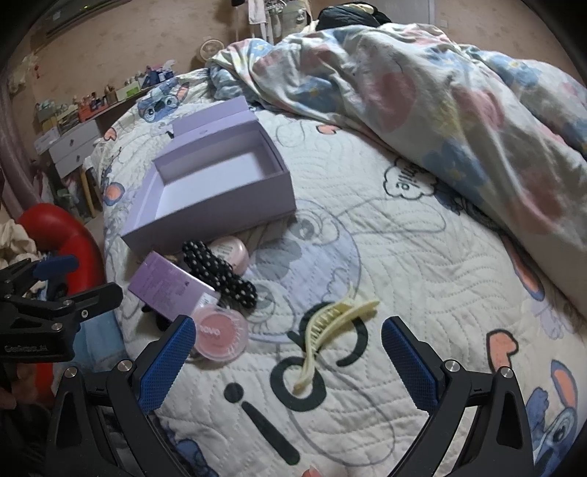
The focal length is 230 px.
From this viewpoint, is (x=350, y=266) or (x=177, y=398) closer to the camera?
(x=177, y=398)

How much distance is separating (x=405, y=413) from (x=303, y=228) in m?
0.231

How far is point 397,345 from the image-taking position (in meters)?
0.090

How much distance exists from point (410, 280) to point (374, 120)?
0.305 meters

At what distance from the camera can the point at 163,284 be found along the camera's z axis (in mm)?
195

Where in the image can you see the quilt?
[422, 257]

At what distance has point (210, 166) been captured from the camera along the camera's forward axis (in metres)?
0.391

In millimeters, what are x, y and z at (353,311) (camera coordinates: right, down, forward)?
(57, 55, 192)

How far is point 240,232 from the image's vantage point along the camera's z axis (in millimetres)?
274

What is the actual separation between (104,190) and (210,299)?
1.565 ft

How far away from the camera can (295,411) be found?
0.490ft

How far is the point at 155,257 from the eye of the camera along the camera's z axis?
205 mm

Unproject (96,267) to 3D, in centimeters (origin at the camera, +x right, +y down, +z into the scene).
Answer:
(-73.2, 6.3, 62.2)

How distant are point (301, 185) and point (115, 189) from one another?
0.418 meters

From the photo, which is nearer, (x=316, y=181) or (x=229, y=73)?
(x=316, y=181)

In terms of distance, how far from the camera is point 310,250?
0.843 ft

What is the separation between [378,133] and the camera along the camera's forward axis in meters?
0.358

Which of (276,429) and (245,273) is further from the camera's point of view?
(245,273)
